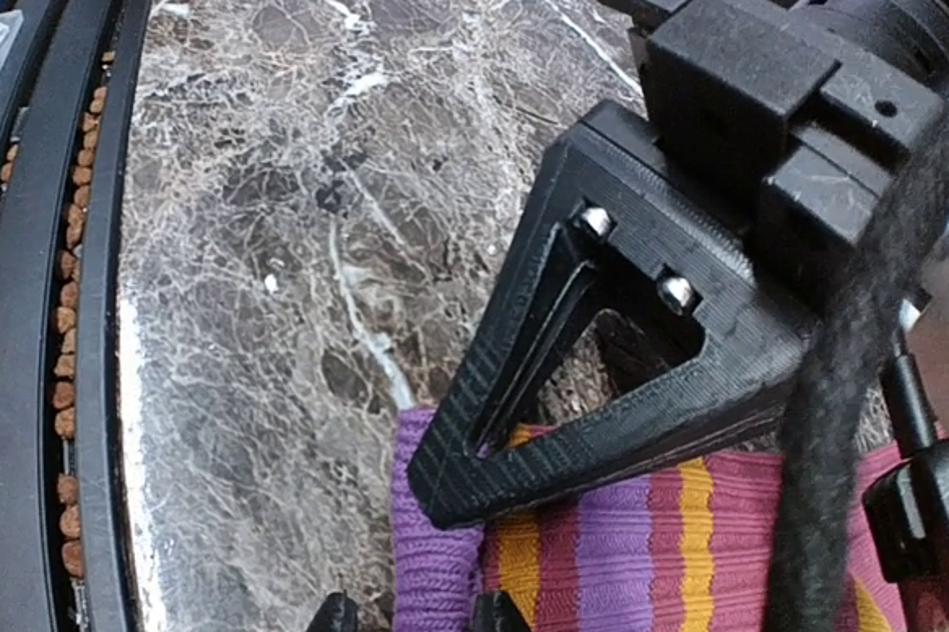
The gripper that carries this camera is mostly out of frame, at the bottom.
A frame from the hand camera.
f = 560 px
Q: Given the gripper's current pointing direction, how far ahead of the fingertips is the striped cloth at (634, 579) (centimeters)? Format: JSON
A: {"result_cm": 1.8}
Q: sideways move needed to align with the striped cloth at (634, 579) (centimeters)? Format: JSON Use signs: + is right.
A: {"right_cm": 5.1}
